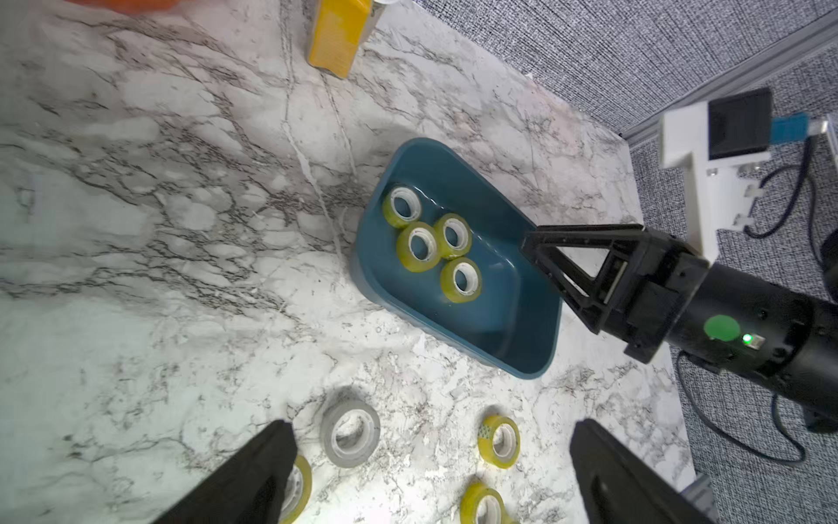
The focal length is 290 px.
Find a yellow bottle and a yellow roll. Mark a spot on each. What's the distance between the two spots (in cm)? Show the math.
Yellow bottle: at (338, 20), depth ~ 25.6 cm
Yellow roll: at (502, 455), depth ~ 31.8 cm
Gap across the image ~ 42.3 cm
Depth gap = 31.8 - 25.6 = 6.2 cm
Distance = sqrt(gap across the image**2 + depth gap**2) = sqrt(42.3**2 + 6.2**2) = 42.8 cm
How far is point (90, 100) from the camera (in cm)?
20.2
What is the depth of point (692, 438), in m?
0.606
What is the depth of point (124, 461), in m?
0.179
